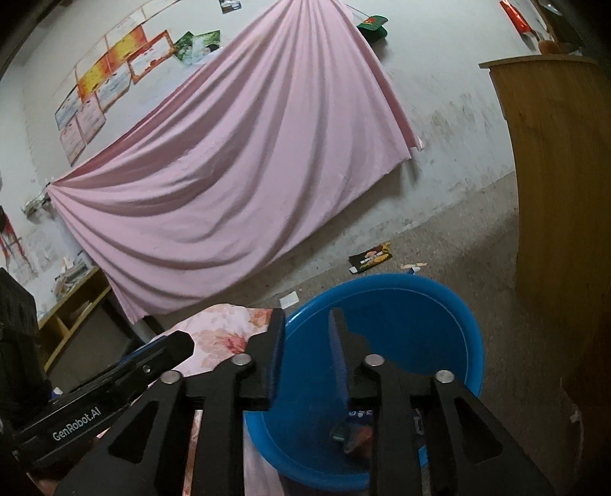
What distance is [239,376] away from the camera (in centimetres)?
6.9

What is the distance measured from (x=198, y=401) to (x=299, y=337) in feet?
0.876

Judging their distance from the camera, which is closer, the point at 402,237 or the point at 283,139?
the point at 283,139

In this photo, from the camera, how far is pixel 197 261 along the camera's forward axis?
1030 millimetres

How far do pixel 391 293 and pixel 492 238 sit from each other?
912 mm

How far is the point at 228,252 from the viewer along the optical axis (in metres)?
1.044

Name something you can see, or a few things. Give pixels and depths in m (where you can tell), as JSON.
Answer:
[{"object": "black snack wrapper", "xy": [372, 257], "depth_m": 1.150}, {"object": "dark wrapper", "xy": [354, 431]}, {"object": "wooden cabinet", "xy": [561, 190]}, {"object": "bin", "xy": [401, 278], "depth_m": 0.287}]

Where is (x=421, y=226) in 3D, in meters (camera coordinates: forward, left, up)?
(1.167, -0.647, 0.155)

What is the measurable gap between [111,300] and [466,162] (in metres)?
2.420

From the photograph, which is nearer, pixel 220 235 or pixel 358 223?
pixel 220 235

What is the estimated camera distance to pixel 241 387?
0.067 metres

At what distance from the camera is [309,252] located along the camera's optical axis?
1.194 m

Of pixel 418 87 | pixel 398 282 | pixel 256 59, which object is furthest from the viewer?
pixel 418 87

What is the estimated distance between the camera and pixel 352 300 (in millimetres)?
320

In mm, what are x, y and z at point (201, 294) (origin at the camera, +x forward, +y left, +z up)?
(1080, 508, -199)

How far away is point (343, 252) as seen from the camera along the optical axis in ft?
3.995

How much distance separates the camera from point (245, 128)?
87.2 cm

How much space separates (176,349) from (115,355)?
162.3 cm
